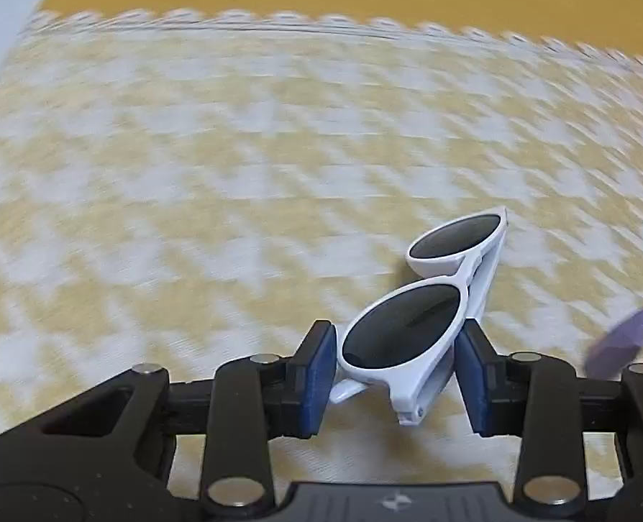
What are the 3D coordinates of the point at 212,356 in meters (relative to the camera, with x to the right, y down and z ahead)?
(-0.042, 0.037, 0.200)

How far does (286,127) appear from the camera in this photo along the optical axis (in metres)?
0.275

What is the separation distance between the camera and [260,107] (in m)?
0.280

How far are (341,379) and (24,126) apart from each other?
22.0 cm

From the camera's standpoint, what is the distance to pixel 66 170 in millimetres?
238

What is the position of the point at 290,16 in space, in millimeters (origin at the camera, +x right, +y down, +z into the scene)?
(-25, -163, 336)

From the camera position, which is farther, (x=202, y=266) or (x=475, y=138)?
(x=475, y=138)

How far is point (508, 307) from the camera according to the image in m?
0.230

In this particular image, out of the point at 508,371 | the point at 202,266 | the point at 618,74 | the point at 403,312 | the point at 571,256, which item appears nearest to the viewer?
the point at 508,371

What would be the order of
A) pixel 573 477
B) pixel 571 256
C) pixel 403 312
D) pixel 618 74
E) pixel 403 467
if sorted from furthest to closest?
pixel 618 74, pixel 571 256, pixel 403 467, pixel 403 312, pixel 573 477

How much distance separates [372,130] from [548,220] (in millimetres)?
106

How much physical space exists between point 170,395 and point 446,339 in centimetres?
7.3

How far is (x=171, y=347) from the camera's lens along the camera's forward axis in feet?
0.653

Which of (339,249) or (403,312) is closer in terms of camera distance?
(403,312)

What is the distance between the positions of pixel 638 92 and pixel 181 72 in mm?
344

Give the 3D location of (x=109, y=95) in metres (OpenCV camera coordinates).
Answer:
(-0.119, -0.087, 0.271)

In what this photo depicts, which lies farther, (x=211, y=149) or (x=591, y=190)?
(x=591, y=190)

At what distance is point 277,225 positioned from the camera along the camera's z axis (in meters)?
0.239

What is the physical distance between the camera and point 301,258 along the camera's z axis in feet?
0.759

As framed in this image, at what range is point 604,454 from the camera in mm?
193

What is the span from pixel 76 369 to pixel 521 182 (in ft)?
0.780

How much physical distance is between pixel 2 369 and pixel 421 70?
28.7 cm

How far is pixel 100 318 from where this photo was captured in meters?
0.201
